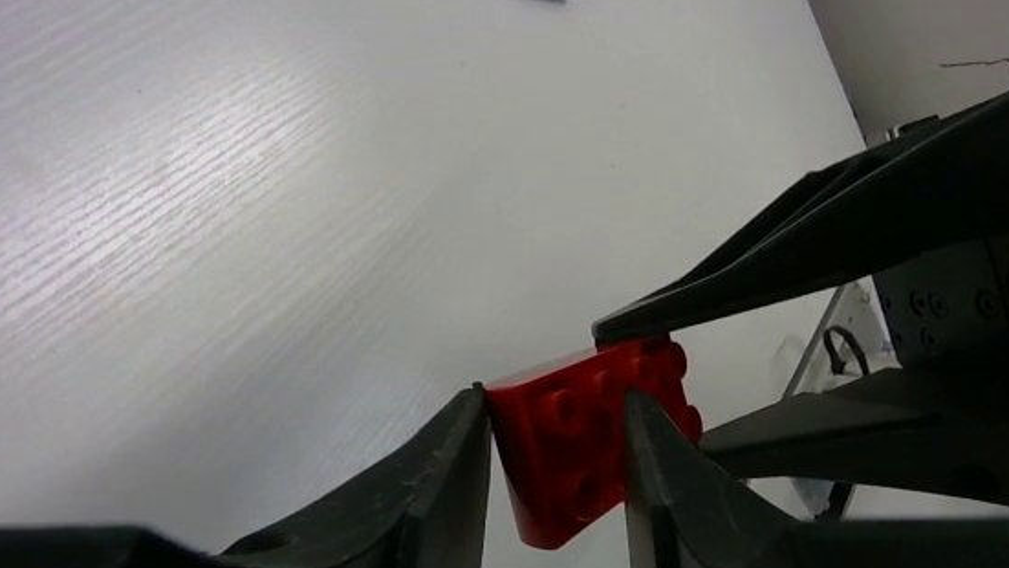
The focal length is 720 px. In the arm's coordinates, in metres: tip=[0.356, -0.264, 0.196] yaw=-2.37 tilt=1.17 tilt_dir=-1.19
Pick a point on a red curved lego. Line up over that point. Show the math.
Red curved lego: at (557, 422)
Spot straight below the gripper: (555, 407)
Error right in the image: about -0.007 m
Error up in the image: about -0.003 m
Image right, in the arm's axes = (cos(yaw), sin(yaw)) = (cos(-2.37), sin(-2.37)) = (-0.717, -0.697)
Image up, in the arm's axes = (-sin(yaw), cos(yaw)) = (0.697, -0.717)
Move = error right * image right + error up * image up = -0.007 * (-0.717, -0.697) + (-0.003) * (0.697, -0.717) = (0.003, 0.007) m
Target = tip + move = (0.356, -0.264) + (0.003, 0.007) = (0.359, -0.257) m
Length of the move = sqrt(0.003^2 + 0.007^2) = 0.008 m
Lined up before moving (within 0.02 m)? 0.008 < 0.02, so yes
